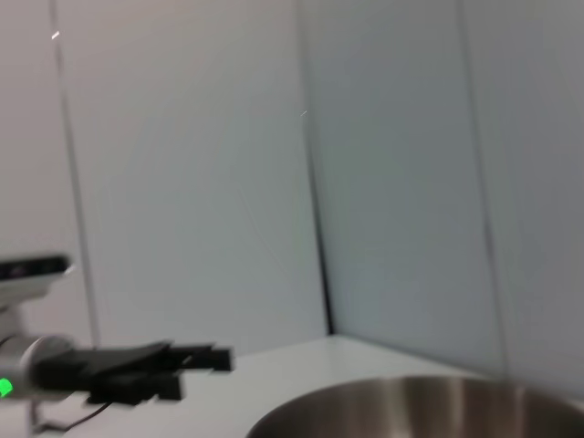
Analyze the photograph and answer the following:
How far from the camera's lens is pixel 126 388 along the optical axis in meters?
0.432

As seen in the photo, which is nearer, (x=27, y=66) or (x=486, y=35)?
(x=486, y=35)

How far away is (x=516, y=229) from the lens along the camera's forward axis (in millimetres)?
667

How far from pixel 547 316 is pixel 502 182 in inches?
6.49

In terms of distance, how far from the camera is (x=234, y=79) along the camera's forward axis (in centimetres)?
98.4

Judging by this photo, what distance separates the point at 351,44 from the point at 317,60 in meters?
0.106

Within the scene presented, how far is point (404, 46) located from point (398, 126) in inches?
4.46

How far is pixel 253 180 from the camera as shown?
3.272 feet

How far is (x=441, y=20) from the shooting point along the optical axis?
72.5cm

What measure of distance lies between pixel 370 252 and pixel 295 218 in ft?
0.582

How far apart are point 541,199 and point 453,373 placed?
28.0 centimetres

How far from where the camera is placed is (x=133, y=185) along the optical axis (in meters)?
0.893

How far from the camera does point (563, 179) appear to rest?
1.986ft

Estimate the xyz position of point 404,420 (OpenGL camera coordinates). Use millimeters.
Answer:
(93, -175, -486)

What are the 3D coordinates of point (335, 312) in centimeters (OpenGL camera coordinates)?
(7.1, -17.6, -105.1)

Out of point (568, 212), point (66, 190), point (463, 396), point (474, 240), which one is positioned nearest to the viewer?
point (463, 396)

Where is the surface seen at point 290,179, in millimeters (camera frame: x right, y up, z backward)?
(-14, 77, -1035)

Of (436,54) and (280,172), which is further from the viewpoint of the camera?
(280,172)

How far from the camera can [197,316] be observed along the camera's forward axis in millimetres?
942

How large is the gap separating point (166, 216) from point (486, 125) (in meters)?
0.519

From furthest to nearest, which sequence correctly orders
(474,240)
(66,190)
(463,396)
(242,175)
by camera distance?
(242,175)
(66,190)
(474,240)
(463,396)

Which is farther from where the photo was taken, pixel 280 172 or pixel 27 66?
pixel 280 172

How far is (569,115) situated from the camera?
0.588 meters
